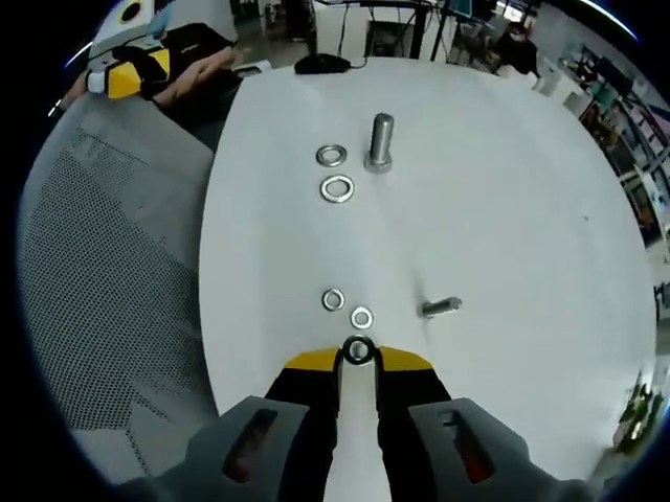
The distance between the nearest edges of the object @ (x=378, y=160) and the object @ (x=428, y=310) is 14 cm.
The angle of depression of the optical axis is 70°.
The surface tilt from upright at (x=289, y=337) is 90°.
